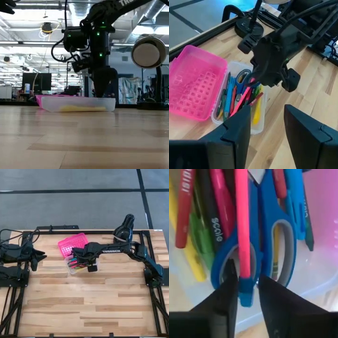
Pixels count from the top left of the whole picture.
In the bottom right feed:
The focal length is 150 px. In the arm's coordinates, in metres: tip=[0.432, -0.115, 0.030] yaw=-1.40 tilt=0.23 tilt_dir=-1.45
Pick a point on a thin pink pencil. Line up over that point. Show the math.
Thin pink pencil: pixel (242, 224)
Going straight down, the gripper lands at: (248, 280)
Offset right in the image ≈ -0.006 m
Offset up in the image ≈ 0.041 m
Image right, in the arm's axes = (cos(yaw), sin(yaw)) = (cos(-1.40), sin(-1.40)) = (0.170, -0.985)
Image up, in the arm's axes = (-sin(yaw), cos(yaw)) = (0.985, 0.170)
Move = offset right × image right + offset up × image up = -0.006 × (0.170, -0.985) + 0.041 × (0.985, 0.170) = (0.039, 0.013) m
Goal = tip + move = (0.432, -0.115) + (0.039, 0.013) = (0.471, -0.102) m
Distance to move = √(0.039² + 0.013²) = 0.041 m
Lined up to begin with (within 0.02 m)? 0.041 ≥ 0.02, so no
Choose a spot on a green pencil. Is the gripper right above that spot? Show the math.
Green pencil: pixel (200, 234)
Going straight down, the gripper lands at: (248, 280)
Offset right in the image ≈ -0.031 m
Offset up in the image ≈ 0.029 m
Image right, in the arm's axes = (cos(yaw), sin(yaw)) = (cos(-1.40), sin(-1.40)) = (0.170, -0.985)
Image up, in the arm's axes = (-sin(yaw), cos(yaw)) = (0.985, 0.170)
Move = offset right × image right + offset up × image up = -0.031 × (0.170, -0.985) + 0.029 × (0.985, 0.170) = (0.023, 0.035) m
Goal = tip + move = (0.432, -0.115) + (0.023, 0.035) = (0.455, -0.080) m
Distance to move = √(0.023² + 0.035²) = 0.042 m
Lined up (within 0.02 m)? 0.042 ≥ 0.02, so no
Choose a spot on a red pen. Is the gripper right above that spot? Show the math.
Red pen: pixel (184, 200)
Going straight down, the gripper lands at: (248, 280)
Offset right in the image ≈ -0.039 m
Offset up in the image ≈ 0.053 m
Image right, in the arm's axes = (cos(yaw), sin(yaw)) = (cos(-1.40), sin(-1.40)) = (0.170, -0.985)
Image up, in the arm's axes = (-sin(yaw), cos(yaw)) = (0.985, 0.170)
Move = offset right × image right + offset up × image up = -0.039 × (0.170, -0.985) + 0.053 × (0.985, 0.170) = (0.046, 0.047) m
Goal = tip + move = (0.432, -0.115) + (0.046, 0.047) = (0.478, -0.068) m
Distance to move = √(0.046² + 0.047²) = 0.066 m
Lined up (within 0.02 m)? 0.066 ≥ 0.02, so no
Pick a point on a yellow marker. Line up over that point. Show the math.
Yellow marker: pixel (172, 206)
Going straight down, the gripper lands at: (248, 280)
Offset right in the image ≈ -0.048 m
Offset up in the image ≈ 0.049 m
Image right, in the arm's axes = (cos(yaw), sin(yaw)) = (cos(-1.40), sin(-1.40)) = (0.170, -0.985)
Image up, in the arm's axes = (-sin(yaw), cos(yaw)) = (0.985, 0.170)
Move = offset right × image right + offset up × image up = -0.048 × (0.170, -0.985) + 0.049 × (0.985, 0.170) = (0.040, 0.056) m
Goal = tip + move = (0.432, -0.115) + (0.040, 0.056) = (0.472, -0.059) m
Distance to move = √(0.040² + 0.056²) = 0.069 m
Lined up to begin with (within 0.02 m)? 0.069 ≥ 0.02, so no
